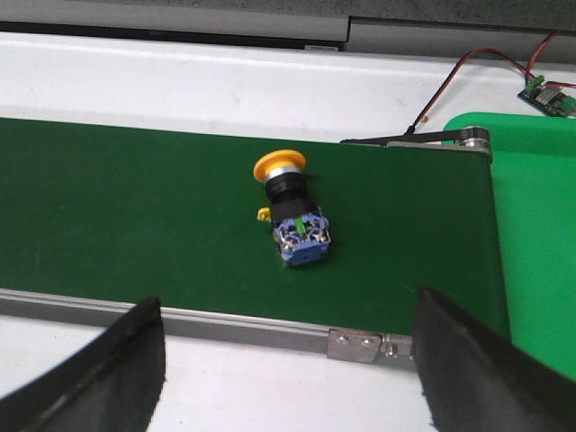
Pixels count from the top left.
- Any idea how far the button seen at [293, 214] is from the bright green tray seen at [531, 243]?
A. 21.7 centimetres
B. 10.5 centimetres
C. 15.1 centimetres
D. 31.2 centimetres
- A.
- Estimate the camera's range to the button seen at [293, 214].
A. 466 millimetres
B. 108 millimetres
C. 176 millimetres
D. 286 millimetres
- D.
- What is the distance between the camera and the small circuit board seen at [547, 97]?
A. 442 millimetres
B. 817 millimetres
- A.
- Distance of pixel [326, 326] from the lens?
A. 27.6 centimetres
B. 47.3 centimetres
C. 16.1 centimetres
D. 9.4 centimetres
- A.
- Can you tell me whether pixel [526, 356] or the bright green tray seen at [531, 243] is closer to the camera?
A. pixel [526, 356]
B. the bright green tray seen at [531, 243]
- A.
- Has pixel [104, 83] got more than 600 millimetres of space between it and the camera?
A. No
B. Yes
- A.
